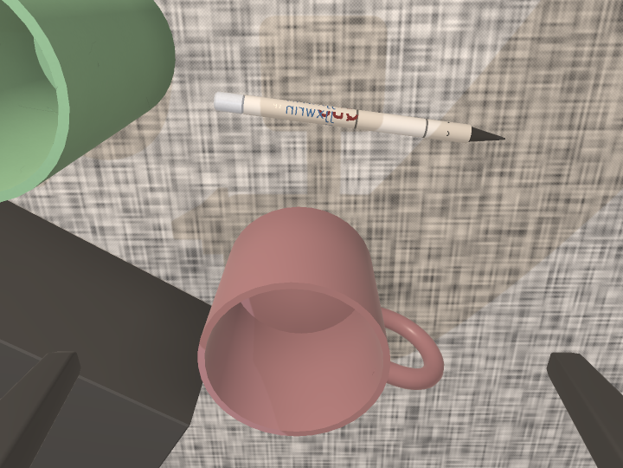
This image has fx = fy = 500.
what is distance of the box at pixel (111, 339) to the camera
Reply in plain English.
I'd estimate 232 mm.
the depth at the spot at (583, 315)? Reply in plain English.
That's 296 mm.
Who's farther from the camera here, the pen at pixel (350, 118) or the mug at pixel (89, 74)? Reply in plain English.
The pen lies farther out.
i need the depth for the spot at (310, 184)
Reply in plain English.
About 263 mm.
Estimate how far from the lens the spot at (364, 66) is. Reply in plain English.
Looks like 238 mm.
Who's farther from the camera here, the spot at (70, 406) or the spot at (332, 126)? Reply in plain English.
The spot at (332, 126).
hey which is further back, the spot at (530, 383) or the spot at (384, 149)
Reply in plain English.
The spot at (530, 383), I'd say.
